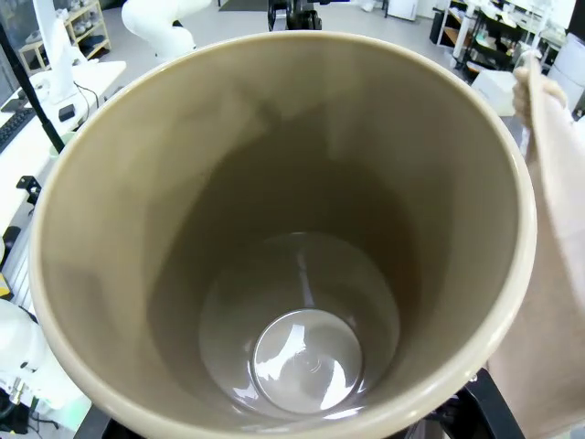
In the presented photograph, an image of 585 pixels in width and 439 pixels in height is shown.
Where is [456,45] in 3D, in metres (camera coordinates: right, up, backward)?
(1.486, 1.695, -2.516)

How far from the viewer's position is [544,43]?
215.6 centimetres

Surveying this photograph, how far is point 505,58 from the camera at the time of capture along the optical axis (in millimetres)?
2208

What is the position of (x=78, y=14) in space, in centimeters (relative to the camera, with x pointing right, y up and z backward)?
(-202.6, 197.4, -212.2)

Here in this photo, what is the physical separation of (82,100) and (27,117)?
23.6 centimetres

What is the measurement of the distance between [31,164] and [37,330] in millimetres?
624

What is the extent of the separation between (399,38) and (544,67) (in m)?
1.56

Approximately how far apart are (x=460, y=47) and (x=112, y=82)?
2880 millimetres

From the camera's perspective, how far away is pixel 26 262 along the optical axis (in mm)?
632

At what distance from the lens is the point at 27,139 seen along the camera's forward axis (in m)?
0.80

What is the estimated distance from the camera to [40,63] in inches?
75.09

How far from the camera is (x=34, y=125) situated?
0.83m

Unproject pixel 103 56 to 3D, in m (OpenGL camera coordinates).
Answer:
(-1.989, 1.762, -2.688)

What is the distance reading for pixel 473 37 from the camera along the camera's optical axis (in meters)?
2.24

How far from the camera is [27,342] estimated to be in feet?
1.16

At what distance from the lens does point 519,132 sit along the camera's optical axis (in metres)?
2.19
